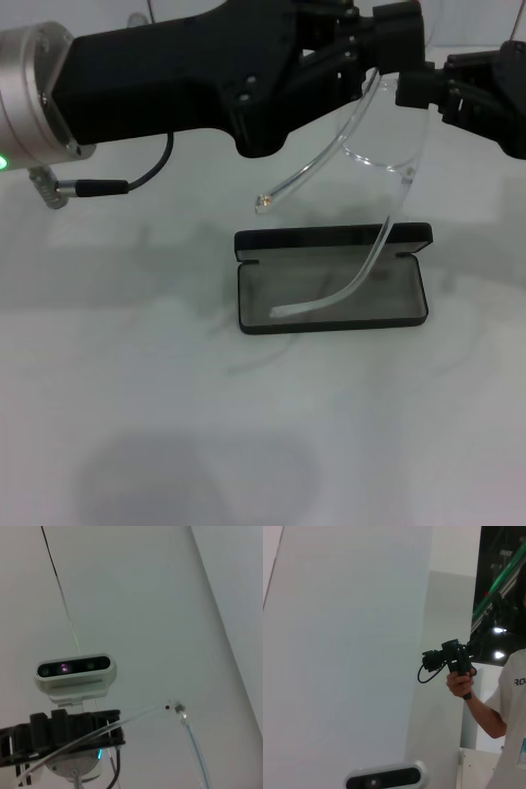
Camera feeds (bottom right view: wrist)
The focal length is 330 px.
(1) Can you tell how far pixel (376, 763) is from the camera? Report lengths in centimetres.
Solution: 76.9 cm.
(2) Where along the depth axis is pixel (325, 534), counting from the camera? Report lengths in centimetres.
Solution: 86.3 cm.
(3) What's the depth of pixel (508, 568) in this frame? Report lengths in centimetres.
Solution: 356.2 cm.
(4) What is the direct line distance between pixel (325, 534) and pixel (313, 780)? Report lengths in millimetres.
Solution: 600 mm.
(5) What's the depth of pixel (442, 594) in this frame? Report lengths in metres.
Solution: 1.863 m.
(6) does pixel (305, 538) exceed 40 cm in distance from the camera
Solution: Yes.
